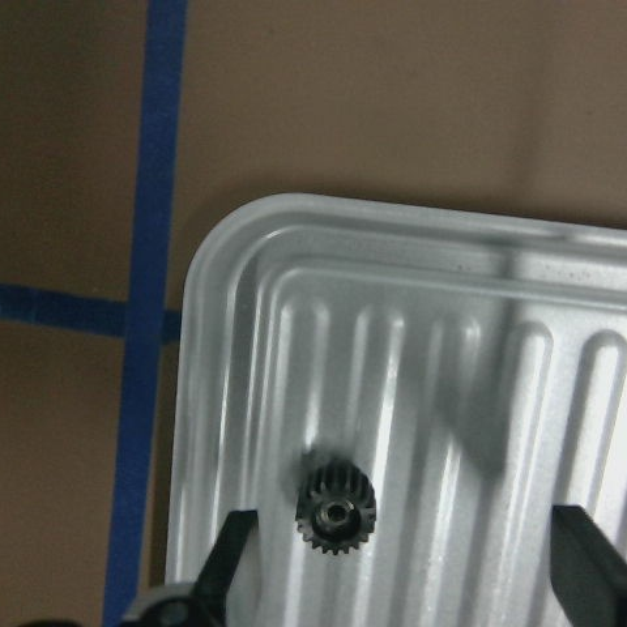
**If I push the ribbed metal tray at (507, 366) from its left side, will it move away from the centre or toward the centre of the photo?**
away from the centre

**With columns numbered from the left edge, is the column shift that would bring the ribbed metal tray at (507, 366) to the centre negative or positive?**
negative

